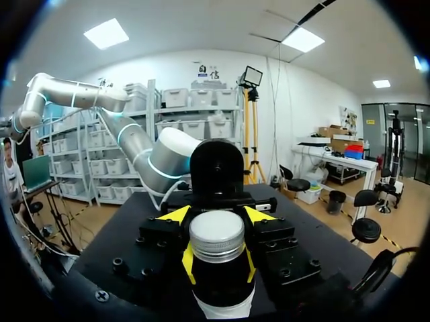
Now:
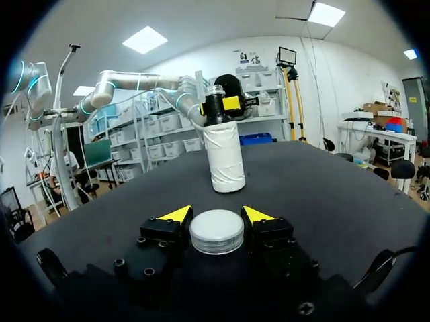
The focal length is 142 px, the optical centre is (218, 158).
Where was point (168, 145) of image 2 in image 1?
[111, 163]
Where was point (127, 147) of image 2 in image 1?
[69, 158]
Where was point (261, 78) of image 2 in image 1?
[218, 97]
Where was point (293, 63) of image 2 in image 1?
[257, 84]
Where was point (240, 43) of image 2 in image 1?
[202, 54]
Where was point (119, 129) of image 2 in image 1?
[63, 134]
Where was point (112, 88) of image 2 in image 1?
[42, 103]
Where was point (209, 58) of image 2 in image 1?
[166, 65]
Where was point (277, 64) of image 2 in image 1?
[240, 84]
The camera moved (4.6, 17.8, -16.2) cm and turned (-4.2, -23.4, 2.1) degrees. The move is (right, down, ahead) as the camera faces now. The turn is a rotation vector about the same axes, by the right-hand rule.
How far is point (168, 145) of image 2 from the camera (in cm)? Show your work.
Same point in image 1: (111, 163)
Lens distortion: too large to triangulate
Depth by eye ≈ 208.0 cm
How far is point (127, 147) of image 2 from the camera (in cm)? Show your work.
Same point in image 1: (69, 158)
Lens distortion: too large to triangulate
Depth by eye ≈ 274.2 cm
